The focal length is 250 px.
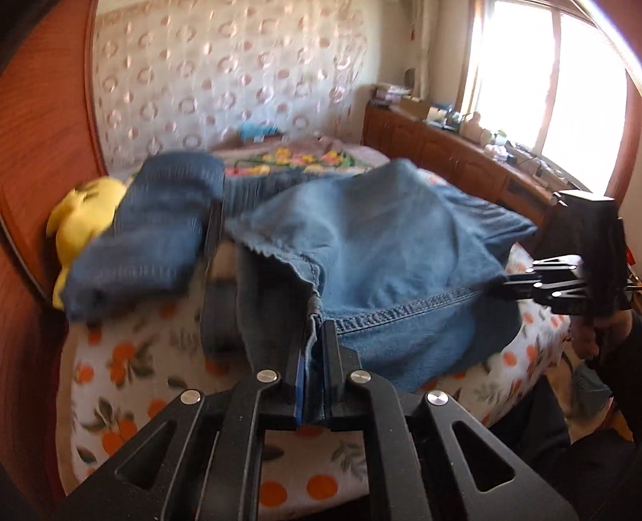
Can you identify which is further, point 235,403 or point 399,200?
point 399,200

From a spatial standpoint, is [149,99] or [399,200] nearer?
[399,200]

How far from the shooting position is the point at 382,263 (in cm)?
18.6

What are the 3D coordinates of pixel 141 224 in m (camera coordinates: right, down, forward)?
(-0.195, -0.050, 0.225)

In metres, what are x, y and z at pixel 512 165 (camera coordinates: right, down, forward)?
(1.270, -0.671, 1.114)

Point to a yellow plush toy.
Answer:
(80, 225)

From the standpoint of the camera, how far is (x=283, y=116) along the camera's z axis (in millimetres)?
1788

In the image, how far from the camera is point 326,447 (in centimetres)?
14.2

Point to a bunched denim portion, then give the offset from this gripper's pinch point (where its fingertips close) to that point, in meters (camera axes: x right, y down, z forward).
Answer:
[153, 236], offset (-0.161, -0.067, 0.077)

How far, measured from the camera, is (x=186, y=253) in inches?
8.65

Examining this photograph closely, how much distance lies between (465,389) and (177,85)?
2179mm

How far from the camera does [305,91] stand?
1682mm

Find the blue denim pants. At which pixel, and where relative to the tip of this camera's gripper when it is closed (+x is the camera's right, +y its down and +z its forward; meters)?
(385,256), offset (0.056, -0.045, 0.062)

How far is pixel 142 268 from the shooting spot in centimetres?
18.0

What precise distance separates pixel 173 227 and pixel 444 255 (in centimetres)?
26.7

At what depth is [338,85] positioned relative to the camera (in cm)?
170.6

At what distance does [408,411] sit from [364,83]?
246.7 cm

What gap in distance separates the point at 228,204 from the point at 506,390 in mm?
350

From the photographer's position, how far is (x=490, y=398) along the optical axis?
163 millimetres
